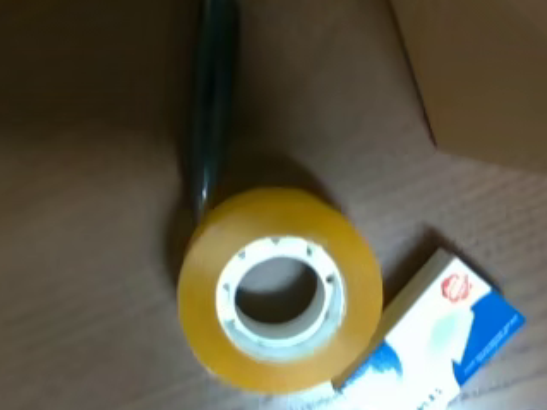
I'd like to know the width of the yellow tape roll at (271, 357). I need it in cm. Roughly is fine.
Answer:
~5 cm
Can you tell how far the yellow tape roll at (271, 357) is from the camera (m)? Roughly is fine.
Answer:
~0.15 m
